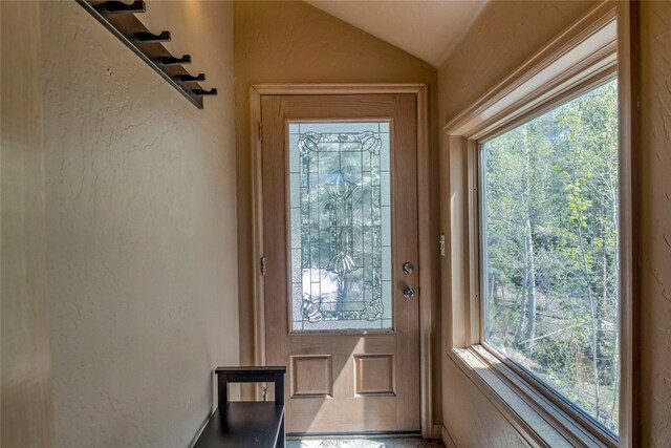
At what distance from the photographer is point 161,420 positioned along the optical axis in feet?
3.80

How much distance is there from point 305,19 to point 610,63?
1670 millimetres

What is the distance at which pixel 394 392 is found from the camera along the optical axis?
2.31 m

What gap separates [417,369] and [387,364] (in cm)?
18

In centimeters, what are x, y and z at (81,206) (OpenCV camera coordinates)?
(-51, -4, 79)

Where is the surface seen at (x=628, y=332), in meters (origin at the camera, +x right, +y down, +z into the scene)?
(0.64, 0.23, 0.85)

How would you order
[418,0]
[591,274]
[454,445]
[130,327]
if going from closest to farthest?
[130,327], [591,274], [418,0], [454,445]

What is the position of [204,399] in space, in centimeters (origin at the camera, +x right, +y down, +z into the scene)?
(-52, 70, 156)

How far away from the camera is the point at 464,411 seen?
1906 mm

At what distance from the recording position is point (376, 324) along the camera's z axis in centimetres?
231

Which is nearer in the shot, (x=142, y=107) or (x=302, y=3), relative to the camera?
(x=142, y=107)

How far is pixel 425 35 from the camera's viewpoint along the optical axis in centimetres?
196

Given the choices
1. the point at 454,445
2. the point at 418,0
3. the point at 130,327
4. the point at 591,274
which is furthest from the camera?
the point at 454,445

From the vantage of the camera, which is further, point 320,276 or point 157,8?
point 320,276

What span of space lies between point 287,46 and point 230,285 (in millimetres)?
1377

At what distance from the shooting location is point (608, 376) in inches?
43.4

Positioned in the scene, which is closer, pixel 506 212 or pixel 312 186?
pixel 506 212

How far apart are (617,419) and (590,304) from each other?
306 mm

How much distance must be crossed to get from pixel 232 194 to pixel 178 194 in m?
0.80

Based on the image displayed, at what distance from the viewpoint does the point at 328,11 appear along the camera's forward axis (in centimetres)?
219

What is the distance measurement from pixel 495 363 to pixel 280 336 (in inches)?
45.9

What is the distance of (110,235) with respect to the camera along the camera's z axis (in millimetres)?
899

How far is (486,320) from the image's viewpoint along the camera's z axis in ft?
6.47
